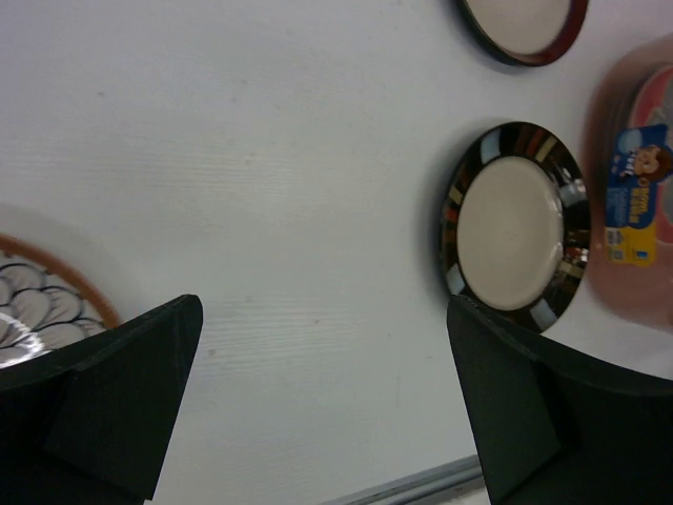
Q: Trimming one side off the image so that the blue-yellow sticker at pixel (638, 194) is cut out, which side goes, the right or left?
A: right
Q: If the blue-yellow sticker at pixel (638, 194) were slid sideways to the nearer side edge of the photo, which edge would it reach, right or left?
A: right
